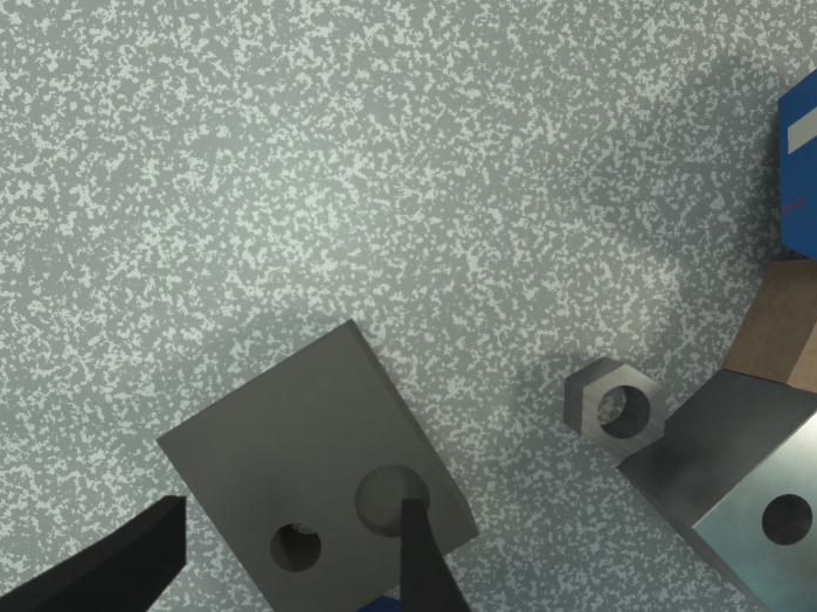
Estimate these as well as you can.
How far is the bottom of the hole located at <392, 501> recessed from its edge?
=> roughly 0.7 cm
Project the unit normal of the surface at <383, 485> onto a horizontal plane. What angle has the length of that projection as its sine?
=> roughly 0 degrees
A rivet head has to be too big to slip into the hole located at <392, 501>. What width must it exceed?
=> roughly 3.2 cm
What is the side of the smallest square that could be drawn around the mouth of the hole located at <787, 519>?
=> roughly 2.0 cm
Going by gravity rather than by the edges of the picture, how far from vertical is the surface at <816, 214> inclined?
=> roughly 0 degrees
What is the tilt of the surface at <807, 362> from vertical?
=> roughly 90 degrees
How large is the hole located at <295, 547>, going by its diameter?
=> roughly 2.2 cm
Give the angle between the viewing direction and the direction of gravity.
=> roughly 3 degrees
